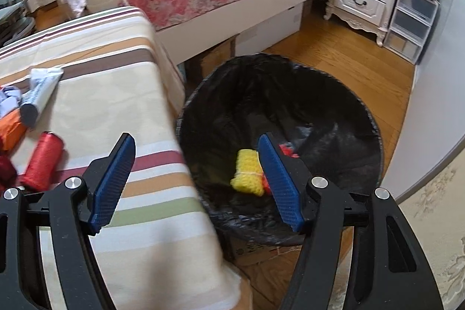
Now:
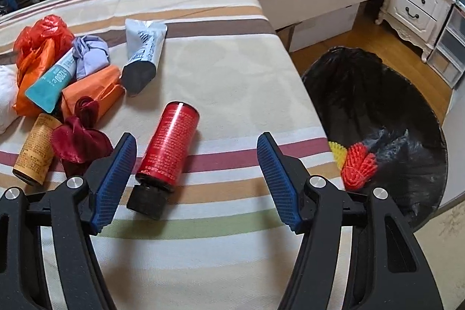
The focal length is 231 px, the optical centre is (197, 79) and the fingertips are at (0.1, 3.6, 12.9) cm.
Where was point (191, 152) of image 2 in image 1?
[59, 168]
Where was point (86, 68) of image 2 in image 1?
[2, 112]
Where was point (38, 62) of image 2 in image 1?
out of view
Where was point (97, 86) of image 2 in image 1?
[6, 125]
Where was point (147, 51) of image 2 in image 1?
[32, 96]
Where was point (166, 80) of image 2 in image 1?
[53, 116]
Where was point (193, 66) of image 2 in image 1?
[74, 101]
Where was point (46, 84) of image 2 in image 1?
out of view
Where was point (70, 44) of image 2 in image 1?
out of view
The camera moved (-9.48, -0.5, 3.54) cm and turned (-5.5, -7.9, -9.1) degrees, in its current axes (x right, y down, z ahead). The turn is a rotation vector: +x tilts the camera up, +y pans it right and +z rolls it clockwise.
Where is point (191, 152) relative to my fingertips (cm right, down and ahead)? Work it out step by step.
Match in image 1: (59, 168)
Lens distortion: too large to triangulate
Estimated depth ≈ 14.0 cm
Right of the camera ≈ -0.4 cm
Down from the camera ≈ 4.6 cm
Offset = (right, down, depth) − fingertips = (-0.4, 4.6, 14.0) − (0.1, 3.6, 12.9) = (-0.5, 1.0, 1.1) cm
Between the fingers? maybe
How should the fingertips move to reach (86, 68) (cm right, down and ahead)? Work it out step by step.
Match in image 1: (2, 112)
Lens distortion: too large to triangulate
Estimated depth ≈ 17.1 cm
Right of the camera ≈ -9.0 cm
Down from the camera ≈ -0.9 cm
Offset = (right, down, depth) − fingertips = (-9.0, -0.9, 17.1) − (0.1, 3.6, 12.9) = (-9.1, -4.5, 4.2) cm
Between the fingers? no
